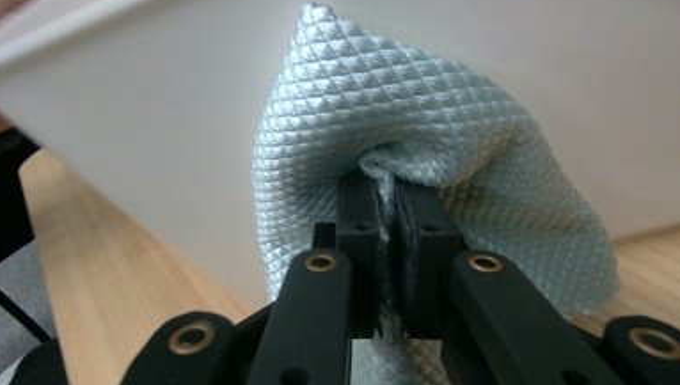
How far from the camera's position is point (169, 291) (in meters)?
0.231

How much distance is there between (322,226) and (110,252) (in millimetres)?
246

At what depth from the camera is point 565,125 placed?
121mm

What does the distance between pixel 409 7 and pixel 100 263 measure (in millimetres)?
275

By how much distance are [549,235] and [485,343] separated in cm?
5.6

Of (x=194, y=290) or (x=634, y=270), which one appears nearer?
(x=634, y=270)

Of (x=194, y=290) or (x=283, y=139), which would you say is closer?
(x=283, y=139)

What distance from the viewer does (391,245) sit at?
3.54 inches

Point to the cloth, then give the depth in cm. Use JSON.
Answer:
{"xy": [428, 141], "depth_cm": 8.8}

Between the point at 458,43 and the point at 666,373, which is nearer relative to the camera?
the point at 666,373

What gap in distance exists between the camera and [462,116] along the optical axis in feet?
0.273

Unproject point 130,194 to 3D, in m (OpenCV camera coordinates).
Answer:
(-0.076, 0.001, 0.139)

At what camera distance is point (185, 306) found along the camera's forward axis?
0.219 m

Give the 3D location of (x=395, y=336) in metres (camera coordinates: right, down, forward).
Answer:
(0.012, 0.032, 0.086)

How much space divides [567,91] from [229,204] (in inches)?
4.69

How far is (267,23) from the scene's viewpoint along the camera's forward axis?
0.096m

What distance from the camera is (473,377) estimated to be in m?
0.067

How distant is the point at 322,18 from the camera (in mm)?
77
